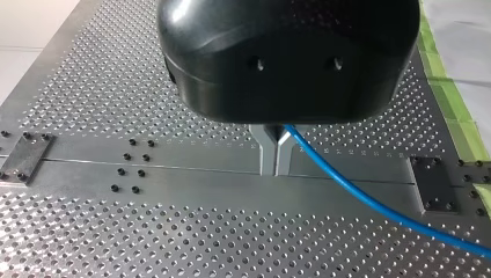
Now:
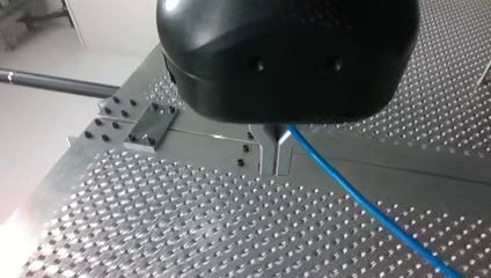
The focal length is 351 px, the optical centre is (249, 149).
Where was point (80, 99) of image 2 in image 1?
out of view
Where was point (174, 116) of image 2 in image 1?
[48, 144]
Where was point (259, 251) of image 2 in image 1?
out of view
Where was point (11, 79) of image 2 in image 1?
out of view
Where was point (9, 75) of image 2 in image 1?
out of view
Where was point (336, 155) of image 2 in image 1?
[209, 168]
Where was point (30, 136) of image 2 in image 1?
out of view
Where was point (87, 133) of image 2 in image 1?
out of view
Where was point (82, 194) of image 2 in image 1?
out of view
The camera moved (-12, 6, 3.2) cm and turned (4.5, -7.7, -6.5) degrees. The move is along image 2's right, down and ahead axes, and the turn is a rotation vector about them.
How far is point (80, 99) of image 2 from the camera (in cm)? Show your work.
In image 1: out of view, so can't triangulate
Depth by eye ≈ 175.7 cm
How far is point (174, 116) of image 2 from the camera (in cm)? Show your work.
In image 1: (48, 144)
Lens distortion: small
Corrected for the turn = (48, 144) rotated by (-4.5, 7.7, 6.5) degrees = (107, 152)
Parallax in x = 107 − 174 = -67 px
Pixels from centre = 107 − 249 = -142 px
Depth = (focal length × move right − pixels from centre × move ahead) ÷ parallax = (351 × (-12) − (-142) × 3.2) ÷ (-67) = (-4212 − (-454.4)) ÷ (-67) = -3757.6 ÷ (-67) = 56.1 cm
